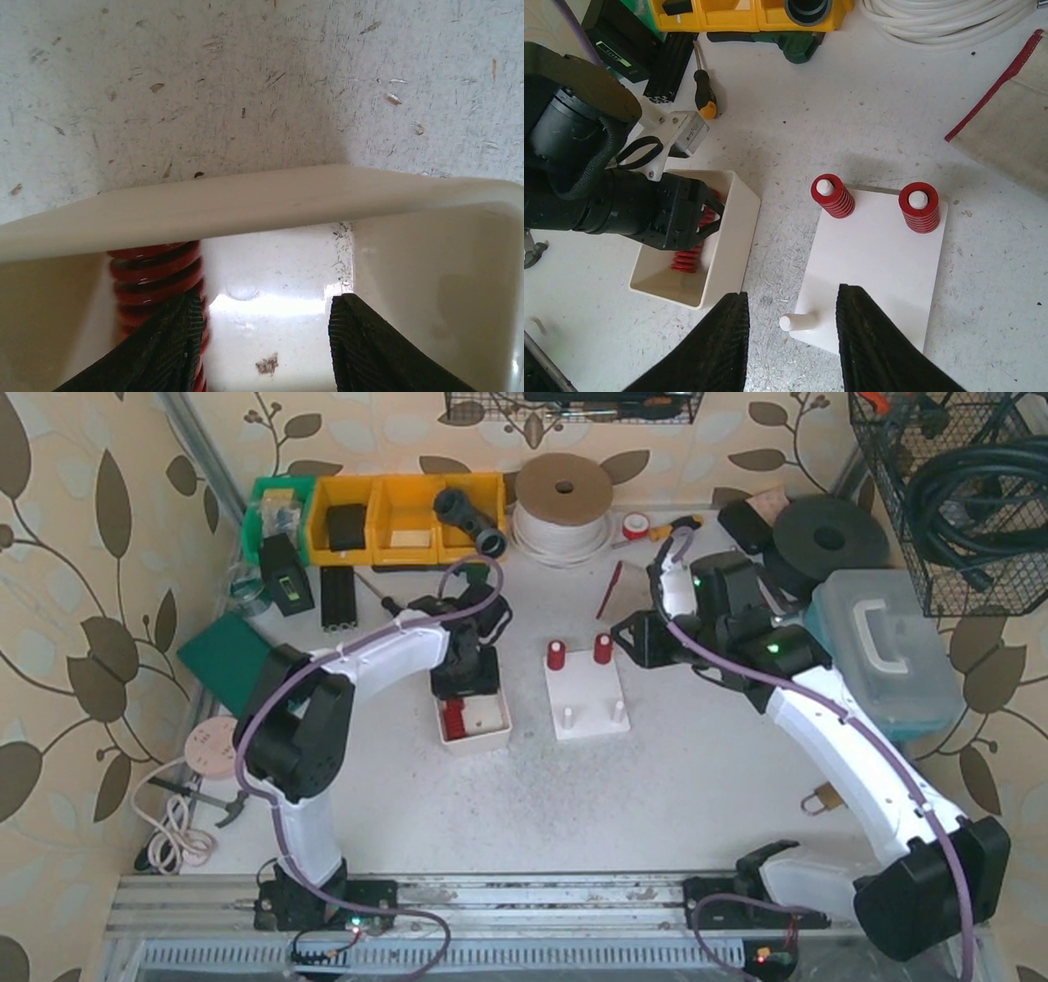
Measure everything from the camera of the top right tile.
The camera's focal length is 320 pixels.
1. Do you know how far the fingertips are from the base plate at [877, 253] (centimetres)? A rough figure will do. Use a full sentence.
The gap from the gripper tips to the base plate at [877, 253] is around 23 centimetres.
